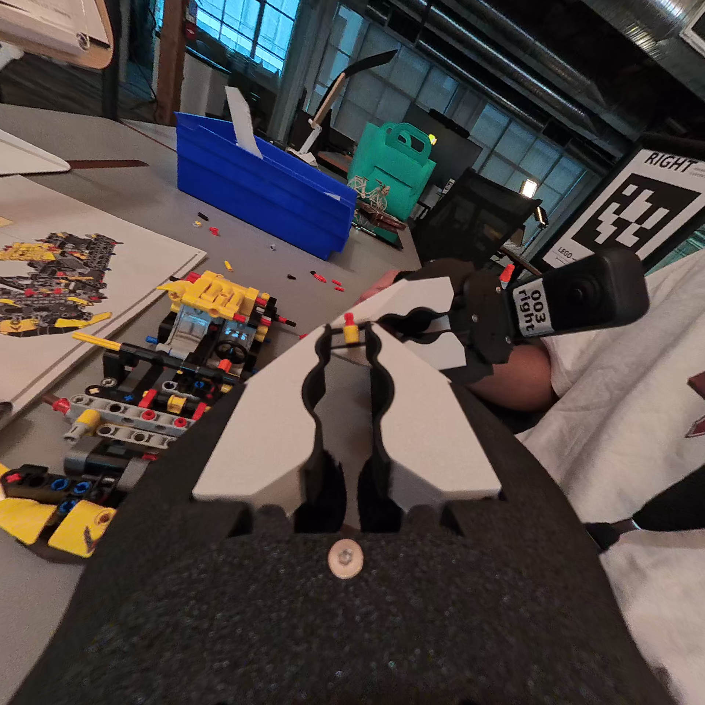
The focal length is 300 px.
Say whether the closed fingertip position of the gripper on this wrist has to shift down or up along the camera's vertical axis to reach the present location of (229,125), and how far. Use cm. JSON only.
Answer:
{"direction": "up", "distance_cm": 42.1}

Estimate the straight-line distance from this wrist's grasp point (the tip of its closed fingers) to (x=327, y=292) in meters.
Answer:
0.302

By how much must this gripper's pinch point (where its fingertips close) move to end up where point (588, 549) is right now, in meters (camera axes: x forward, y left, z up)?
(-0.098, -0.044, -0.051)

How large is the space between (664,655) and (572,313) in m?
0.215

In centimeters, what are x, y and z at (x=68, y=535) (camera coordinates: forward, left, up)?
(11.2, 10.8, -7.0)

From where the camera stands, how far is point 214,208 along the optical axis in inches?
19.35

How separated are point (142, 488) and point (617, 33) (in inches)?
237.46

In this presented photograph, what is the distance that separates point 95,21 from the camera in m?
0.326

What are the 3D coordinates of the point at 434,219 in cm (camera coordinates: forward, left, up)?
(140.6, -38.8, 63.1)

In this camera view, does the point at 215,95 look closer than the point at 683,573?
No

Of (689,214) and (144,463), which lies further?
(689,214)

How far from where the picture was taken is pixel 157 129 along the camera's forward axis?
696 mm

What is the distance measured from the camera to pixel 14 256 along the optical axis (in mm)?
232

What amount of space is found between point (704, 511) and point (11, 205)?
2.007 ft

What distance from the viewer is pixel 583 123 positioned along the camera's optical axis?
4715 mm

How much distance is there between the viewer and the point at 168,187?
47.2 cm

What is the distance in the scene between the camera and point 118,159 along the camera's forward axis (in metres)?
0.468

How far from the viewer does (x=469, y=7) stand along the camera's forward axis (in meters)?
3.979

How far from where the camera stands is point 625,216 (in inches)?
24.13

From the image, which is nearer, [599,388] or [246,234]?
[599,388]

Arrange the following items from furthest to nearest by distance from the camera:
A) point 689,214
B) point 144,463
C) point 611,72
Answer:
point 611,72, point 689,214, point 144,463

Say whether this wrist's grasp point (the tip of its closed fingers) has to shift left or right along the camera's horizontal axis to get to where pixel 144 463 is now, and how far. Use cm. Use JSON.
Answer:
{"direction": "left", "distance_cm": 10.0}

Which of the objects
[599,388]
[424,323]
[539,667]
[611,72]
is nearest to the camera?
[539,667]

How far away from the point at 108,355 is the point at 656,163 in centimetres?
92.8

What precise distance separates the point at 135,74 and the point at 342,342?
252.60 inches

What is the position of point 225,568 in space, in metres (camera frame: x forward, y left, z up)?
(0.048, 0.021, -0.035)

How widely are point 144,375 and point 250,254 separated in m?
0.276
